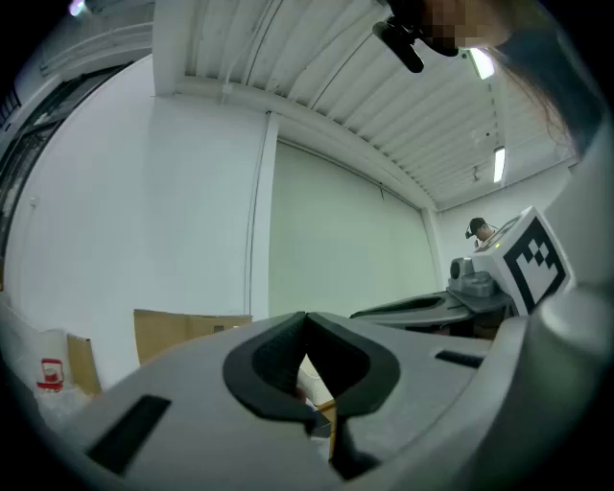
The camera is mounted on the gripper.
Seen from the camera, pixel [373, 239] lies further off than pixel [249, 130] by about 670 mm.
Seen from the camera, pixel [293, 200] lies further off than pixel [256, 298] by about 538 mm.
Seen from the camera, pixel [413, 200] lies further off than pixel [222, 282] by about 2103 mm.
